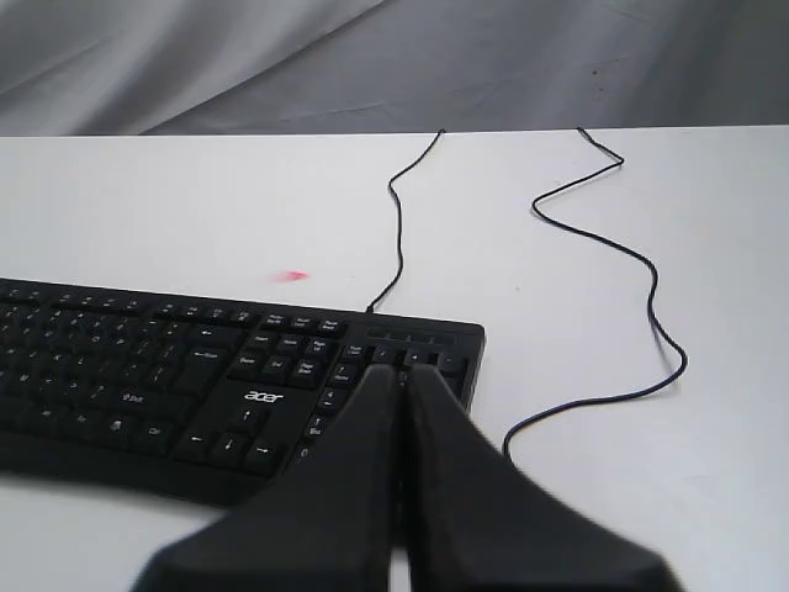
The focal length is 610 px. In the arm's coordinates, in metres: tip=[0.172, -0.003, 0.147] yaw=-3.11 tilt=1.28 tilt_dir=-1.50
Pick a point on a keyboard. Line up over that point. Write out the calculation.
Keyboard: pixel (186, 371)
Going straight down, the gripper lands: below the picture
Error right in the picture ≈ -0.142 m
Error up in the picture ≈ 0.179 m
Picture right, in the arm's axes = (cos(yaw), sin(yaw)) = (cos(-3.11), sin(-3.11)) = (-1.000, -0.032)
Picture up, in the arm's axes = (-sin(yaw), cos(yaw)) = (0.032, -1.000)
Move = error right · picture right + error up · picture up = -0.142 · (-1.000, -0.032) + 0.179 · (0.032, -1.000) = (0.148, -0.174) m
New position = tip + move = (0.172, -0.003) + (0.148, -0.174) = (0.320, -0.177) m
Length of the move = √(0.148² + (-0.174)²) = 0.228 m
Lined up already (within 0.02 m)? 0.228 ≥ 0.02, so no
